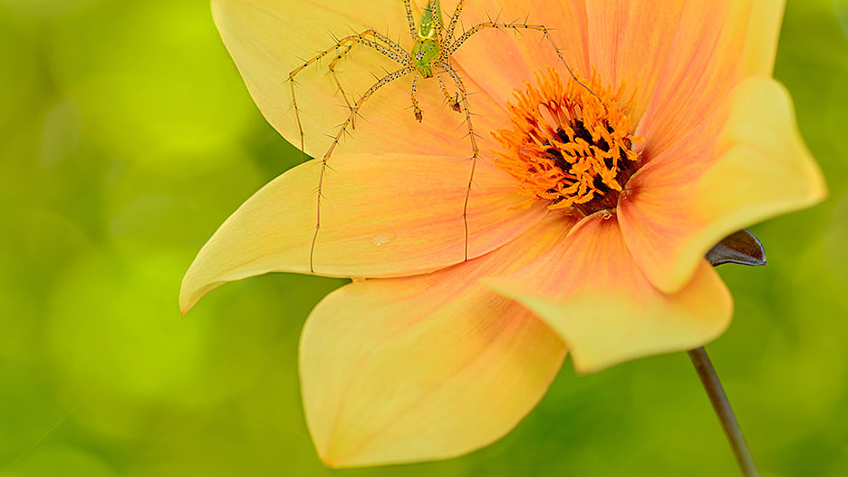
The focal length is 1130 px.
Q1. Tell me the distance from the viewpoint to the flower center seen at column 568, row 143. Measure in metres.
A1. Maybe 0.126 m.

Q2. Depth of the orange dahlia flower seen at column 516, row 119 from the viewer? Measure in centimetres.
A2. That's 13.0 cm.

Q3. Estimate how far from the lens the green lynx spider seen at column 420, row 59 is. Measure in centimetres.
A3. Around 13.6 cm.

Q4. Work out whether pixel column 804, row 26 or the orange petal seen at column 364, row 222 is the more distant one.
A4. Pixel column 804, row 26 is the more distant one.

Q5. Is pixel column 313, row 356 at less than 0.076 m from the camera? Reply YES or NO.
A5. NO

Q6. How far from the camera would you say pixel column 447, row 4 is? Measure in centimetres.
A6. Depth: 13.8 cm.

